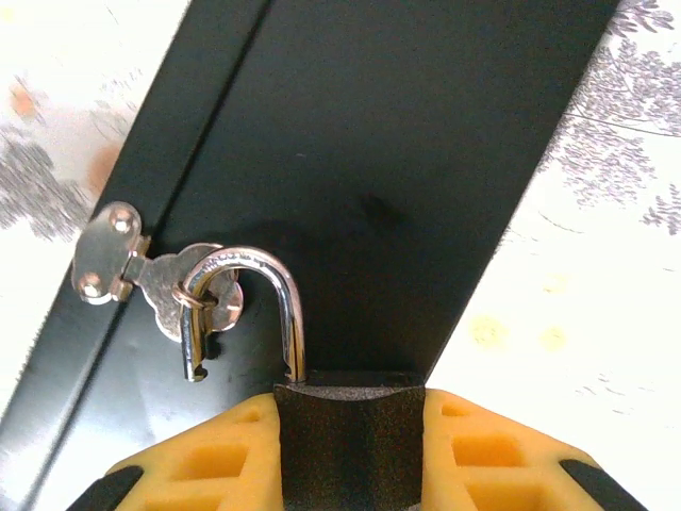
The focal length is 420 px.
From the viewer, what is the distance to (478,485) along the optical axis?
0.195ft

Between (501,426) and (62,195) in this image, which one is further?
(62,195)

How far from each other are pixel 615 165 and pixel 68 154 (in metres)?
0.354

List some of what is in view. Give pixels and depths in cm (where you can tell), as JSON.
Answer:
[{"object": "padlock", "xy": [351, 463], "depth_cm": 7.5}, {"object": "hasp", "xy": [112, 250]}, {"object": "black box", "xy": [404, 159]}]

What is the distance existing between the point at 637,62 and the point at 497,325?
18.8cm

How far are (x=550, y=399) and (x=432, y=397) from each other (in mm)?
232

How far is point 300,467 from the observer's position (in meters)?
0.077

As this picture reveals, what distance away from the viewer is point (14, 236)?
0.896 feet

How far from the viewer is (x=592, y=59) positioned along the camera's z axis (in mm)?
258

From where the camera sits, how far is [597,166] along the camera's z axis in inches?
10.35

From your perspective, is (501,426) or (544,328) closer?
(501,426)

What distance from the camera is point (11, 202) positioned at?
0.272 m

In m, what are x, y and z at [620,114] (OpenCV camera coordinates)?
(0.176, -0.089, 0.261)

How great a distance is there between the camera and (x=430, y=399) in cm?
8.5

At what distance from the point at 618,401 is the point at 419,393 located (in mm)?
262

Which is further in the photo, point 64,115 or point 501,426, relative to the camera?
point 64,115

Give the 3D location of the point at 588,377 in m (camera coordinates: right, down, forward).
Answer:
(0.162, 0.081, 0.271)

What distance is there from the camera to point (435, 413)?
3.10 inches
